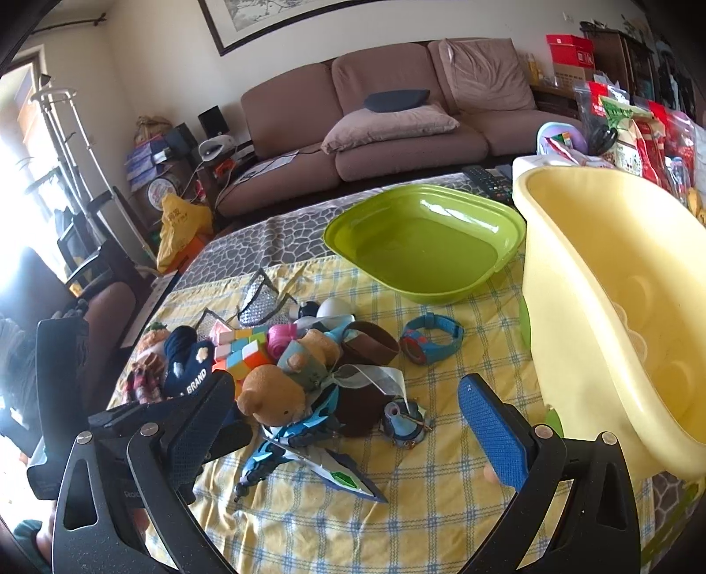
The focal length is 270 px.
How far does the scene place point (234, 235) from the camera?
2.203 ft

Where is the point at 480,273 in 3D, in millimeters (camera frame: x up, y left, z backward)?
(26, -170, -316)

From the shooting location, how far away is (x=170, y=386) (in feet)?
0.94

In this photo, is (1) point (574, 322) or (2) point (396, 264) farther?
(2) point (396, 264)

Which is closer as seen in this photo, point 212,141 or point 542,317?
point 542,317

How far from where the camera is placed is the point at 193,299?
0.49 metres

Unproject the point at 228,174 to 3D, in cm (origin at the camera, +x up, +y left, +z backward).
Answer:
(61.2, 60.6, -121.8)

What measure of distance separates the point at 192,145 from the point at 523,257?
1954 mm

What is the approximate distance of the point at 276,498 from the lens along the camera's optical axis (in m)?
0.19

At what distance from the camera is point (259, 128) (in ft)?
4.62

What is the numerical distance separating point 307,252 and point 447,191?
26.3cm

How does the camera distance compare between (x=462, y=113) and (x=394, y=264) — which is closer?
(x=394, y=264)

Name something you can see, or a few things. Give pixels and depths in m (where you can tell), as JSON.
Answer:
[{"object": "green basin", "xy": [424, 247], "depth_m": 0.385}, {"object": "yellow tub", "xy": [618, 309]}]

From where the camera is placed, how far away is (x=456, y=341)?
239mm

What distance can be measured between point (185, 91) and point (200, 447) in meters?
2.24

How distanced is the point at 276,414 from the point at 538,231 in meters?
0.22

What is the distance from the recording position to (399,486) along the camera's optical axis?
6.81 inches

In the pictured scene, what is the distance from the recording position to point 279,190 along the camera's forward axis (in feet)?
3.52
